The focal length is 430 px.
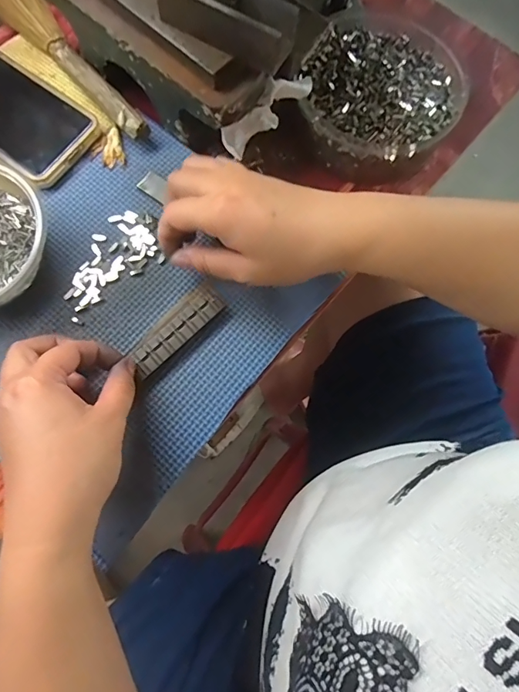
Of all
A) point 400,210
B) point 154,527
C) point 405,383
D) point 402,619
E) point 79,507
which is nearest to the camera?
point 402,619

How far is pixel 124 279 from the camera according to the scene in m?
0.33

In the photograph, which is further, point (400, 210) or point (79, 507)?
point (400, 210)

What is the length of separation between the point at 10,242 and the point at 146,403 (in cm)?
15.2

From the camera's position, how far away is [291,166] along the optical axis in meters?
0.37

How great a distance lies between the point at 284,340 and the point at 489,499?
17.1cm

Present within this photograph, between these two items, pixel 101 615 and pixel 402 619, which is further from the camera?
pixel 101 615

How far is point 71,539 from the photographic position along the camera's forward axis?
0.21 meters

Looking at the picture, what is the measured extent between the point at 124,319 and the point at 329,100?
0.791 ft

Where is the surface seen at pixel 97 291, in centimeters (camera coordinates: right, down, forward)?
(-12.4, -4.1, 32.2)

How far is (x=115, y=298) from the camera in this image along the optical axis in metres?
0.32

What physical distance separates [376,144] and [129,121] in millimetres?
198

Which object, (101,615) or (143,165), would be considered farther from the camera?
(143,165)

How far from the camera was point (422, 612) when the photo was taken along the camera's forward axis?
186 mm

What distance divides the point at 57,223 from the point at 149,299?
99 mm

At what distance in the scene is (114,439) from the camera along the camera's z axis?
0.787ft

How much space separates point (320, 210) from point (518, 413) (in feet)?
1.90

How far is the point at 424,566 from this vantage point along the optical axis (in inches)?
7.86

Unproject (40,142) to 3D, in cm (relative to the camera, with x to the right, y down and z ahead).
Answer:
(-17.8, -16.5, 34.0)

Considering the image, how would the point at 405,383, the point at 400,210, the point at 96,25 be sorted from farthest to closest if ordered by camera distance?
1. the point at 405,383
2. the point at 96,25
3. the point at 400,210

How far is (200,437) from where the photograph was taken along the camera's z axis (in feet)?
0.99

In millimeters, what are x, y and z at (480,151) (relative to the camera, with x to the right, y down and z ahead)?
(665, -588, 1350)

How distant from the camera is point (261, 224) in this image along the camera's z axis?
0.26m
